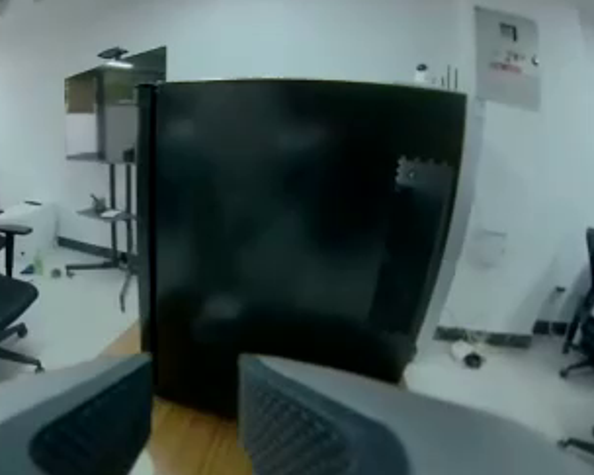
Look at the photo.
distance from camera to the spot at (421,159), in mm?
about 311 millimeters
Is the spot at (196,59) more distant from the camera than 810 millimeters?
yes
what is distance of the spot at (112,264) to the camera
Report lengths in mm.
about 2068 millimeters
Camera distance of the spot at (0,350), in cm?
about 88.4 centimeters
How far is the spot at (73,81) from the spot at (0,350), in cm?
about 202.7 centimeters
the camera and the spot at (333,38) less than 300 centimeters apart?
yes
